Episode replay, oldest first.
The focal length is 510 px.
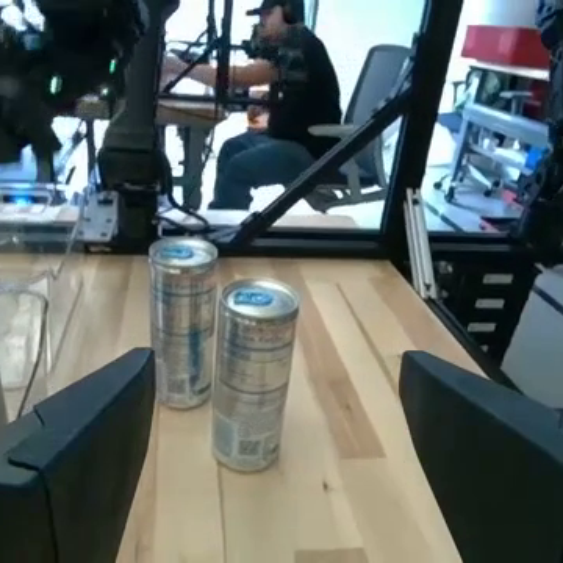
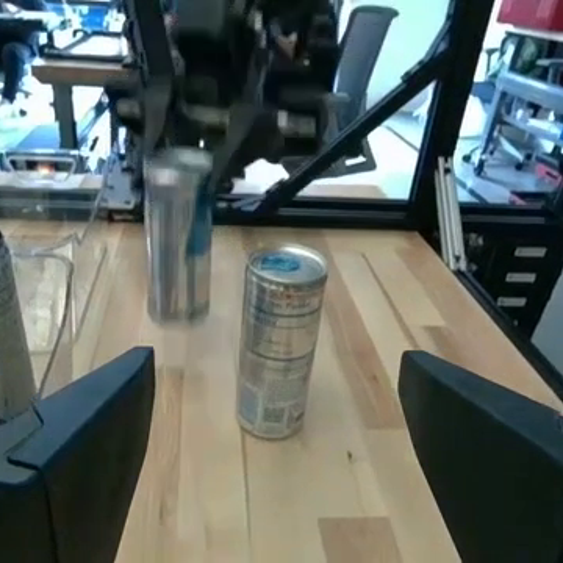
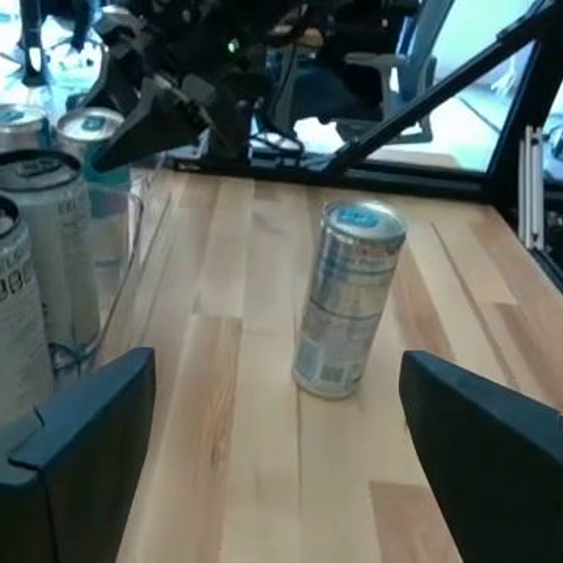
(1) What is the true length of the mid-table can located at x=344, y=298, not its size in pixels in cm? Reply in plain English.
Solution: close to 14.1 centimeters
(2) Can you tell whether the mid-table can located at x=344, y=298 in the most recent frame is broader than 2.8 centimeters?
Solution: Yes
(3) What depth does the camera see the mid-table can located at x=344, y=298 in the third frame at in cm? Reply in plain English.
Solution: Around 32.1 centimeters.
